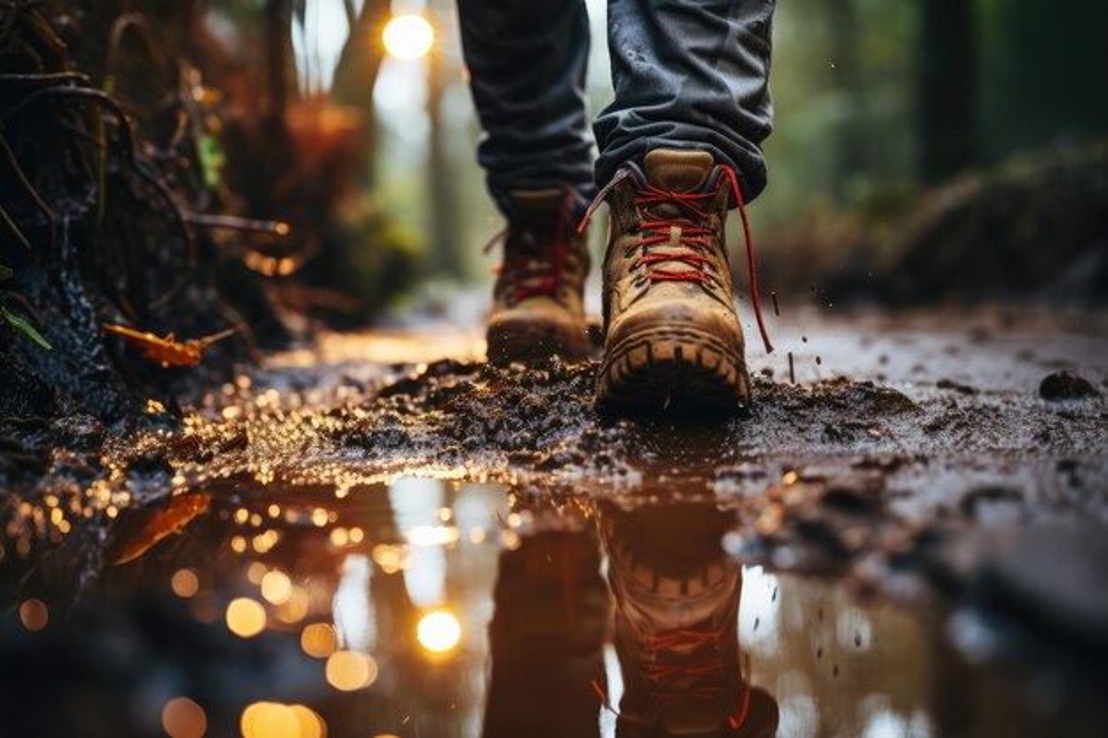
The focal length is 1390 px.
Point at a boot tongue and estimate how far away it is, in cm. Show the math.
Location: (678, 169)
Endpoints: (643, 169), (712, 169)
Span in pixels = 712 - 643 = 69 px
Physical span: about 5.5 cm
Distance from the camera = focal length * physical span / span in pixels = 1390 * 5.5 / 69 = 110.8 cm
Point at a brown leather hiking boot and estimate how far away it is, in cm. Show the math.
Location: (671, 287)
Endpoints: (669, 151), (673, 406)
Span in pixels = sqrt((673 - 669)^2 + (406 - 151)^2) = 255 px
Physical span: about 19.7 cm
Distance from the camera = focal length * physical span / span in pixels = 1390 * 19.7 / 255 = 107.4 cm
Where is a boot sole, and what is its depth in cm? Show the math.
Location: (673, 372)
Endpoints: (600, 370), (749, 377)
Span in pixels = sqrt((749 - 600)^2 + (377 - 370)^2) = 149 px
Physical span: about 10.9 cm
Distance from the camera = focal length * physical span / span in pixels = 1390 * 10.9 / 149 = 101.7 cm
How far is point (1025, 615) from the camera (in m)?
0.676
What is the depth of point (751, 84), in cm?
113.3
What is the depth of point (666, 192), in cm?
110.7
